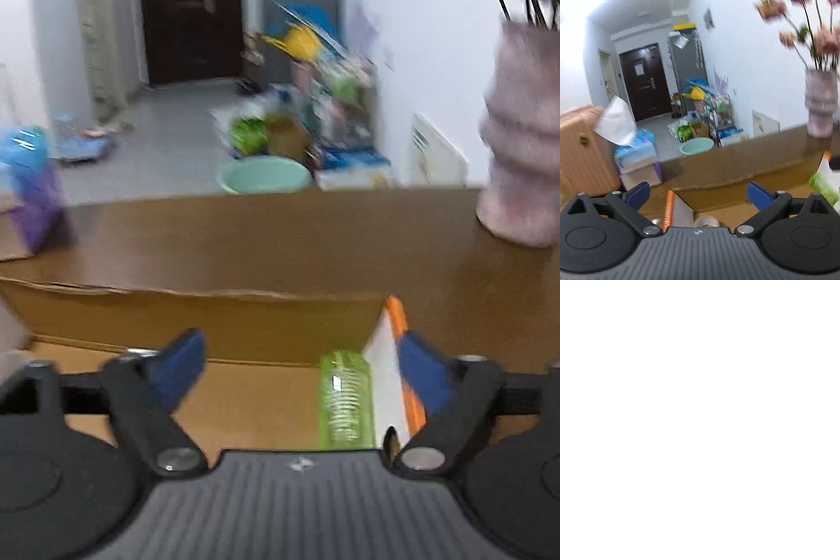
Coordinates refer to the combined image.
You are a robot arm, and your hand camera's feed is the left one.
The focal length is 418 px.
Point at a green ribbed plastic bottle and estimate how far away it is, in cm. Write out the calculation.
Location: (345, 400)
Edge pixels: (318, 400), (372, 398)
Size in pixels = sqrt((372 - 318)**2 + (400 - 398)**2) = 54 px
Real size ~ 3.3 cm
Depth = focal length * real size / size in pixels = 418 * 3.3 / 54 = 25.5 cm
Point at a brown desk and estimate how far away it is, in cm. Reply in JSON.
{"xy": [554, 311], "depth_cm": 33.3}
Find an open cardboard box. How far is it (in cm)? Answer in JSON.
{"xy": [190, 317], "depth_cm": 27.1}
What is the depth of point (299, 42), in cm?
227.1
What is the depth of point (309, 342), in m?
0.274
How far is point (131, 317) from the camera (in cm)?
27.7
